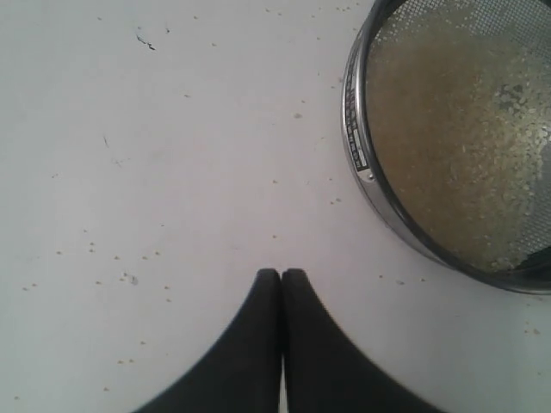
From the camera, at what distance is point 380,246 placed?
26.9 centimetres

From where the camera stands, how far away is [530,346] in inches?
10.61

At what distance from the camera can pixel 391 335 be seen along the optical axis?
258 mm

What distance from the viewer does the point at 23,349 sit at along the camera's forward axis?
229mm

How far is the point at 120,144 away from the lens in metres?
0.26

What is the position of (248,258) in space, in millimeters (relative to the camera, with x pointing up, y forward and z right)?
(-43, 256, -16)

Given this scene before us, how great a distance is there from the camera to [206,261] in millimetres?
252

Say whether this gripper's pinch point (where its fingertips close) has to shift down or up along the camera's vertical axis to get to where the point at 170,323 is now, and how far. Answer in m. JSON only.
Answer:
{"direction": "down", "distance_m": 0.046}

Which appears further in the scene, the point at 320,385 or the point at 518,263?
the point at 518,263

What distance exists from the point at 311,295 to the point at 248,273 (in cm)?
16.1

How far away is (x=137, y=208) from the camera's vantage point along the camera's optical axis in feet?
0.83

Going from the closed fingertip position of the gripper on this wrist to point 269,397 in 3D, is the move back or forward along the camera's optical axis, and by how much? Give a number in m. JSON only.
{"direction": "back", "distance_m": 0.055}

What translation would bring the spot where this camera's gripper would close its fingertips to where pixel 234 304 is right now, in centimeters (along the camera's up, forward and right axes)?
(-3.7, 13.0, -2.5)

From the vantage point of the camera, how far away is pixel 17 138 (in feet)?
0.82

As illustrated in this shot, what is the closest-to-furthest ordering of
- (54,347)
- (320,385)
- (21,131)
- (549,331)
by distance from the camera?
1. (320,385)
2. (54,347)
3. (21,131)
4. (549,331)

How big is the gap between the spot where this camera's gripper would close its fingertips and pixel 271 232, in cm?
14.2

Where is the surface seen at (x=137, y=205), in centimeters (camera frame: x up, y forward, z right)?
(-1.1, 25.3, -8.1)

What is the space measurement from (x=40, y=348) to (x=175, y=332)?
7.1 centimetres

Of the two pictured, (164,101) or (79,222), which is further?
(164,101)

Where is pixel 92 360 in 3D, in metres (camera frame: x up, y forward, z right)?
(-0.094, 0.232, -0.098)

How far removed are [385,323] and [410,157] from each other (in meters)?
0.10

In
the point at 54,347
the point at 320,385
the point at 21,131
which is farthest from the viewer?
the point at 21,131

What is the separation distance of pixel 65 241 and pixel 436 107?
0.24 m

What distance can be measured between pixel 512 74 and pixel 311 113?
0.448ft

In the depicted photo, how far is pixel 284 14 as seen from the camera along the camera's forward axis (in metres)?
0.29

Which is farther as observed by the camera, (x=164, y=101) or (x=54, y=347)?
(x=164, y=101)

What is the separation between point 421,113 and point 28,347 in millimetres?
266
